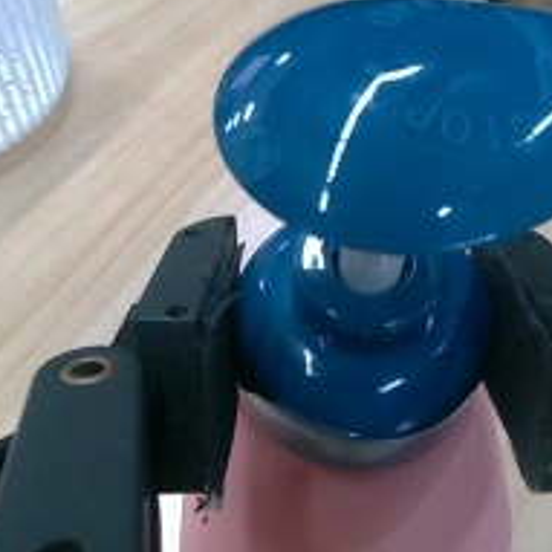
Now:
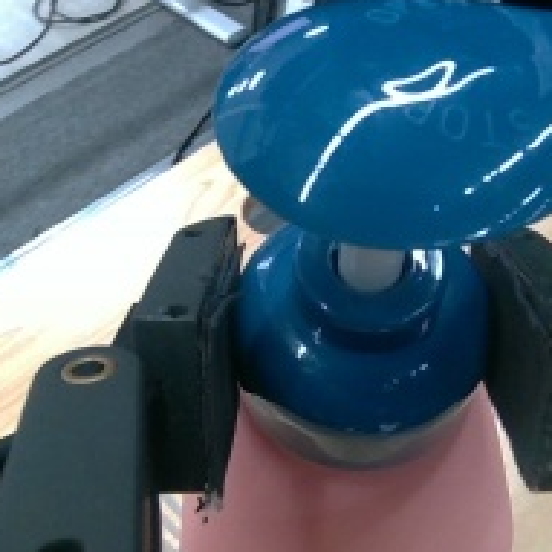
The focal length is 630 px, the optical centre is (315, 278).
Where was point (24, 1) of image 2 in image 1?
out of view
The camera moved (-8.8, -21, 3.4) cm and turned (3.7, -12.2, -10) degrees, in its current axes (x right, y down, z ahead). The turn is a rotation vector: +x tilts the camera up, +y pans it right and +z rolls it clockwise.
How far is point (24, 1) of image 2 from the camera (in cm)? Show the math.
Same point in image 1: out of view, so can't triangulate
Depth: about 182.8 cm
